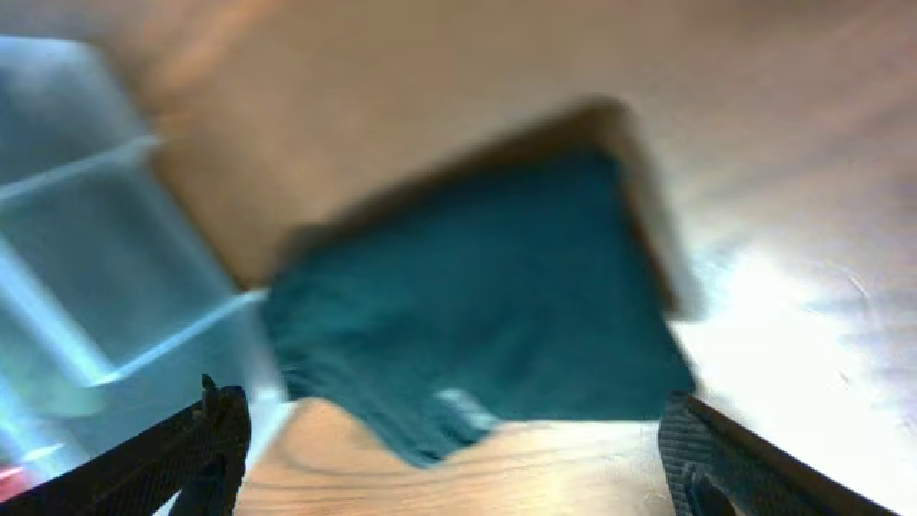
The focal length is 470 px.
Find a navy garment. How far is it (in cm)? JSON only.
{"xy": [469, 320], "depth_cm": 20.3}
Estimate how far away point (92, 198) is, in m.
0.24
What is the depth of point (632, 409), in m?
0.20
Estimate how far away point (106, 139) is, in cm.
25.2
